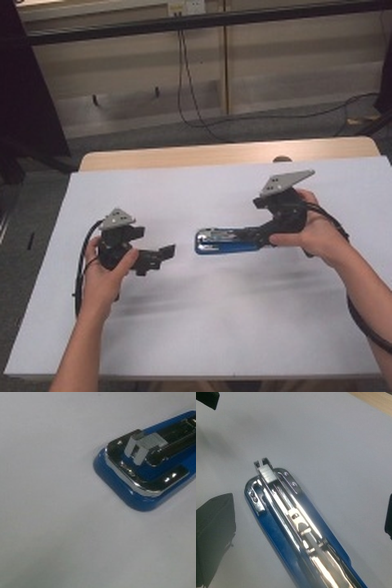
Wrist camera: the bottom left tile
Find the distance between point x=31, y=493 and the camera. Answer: That's 17.7 centimeters.
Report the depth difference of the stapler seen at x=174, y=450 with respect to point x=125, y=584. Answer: It's 4.2 centimeters farther away.
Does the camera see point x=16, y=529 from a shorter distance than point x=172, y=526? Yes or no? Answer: Yes.
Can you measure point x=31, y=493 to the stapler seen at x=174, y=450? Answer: They're about 10.6 centimeters apart.
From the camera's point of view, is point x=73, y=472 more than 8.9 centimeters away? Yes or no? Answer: Yes.
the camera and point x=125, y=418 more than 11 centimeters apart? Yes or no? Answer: Yes.
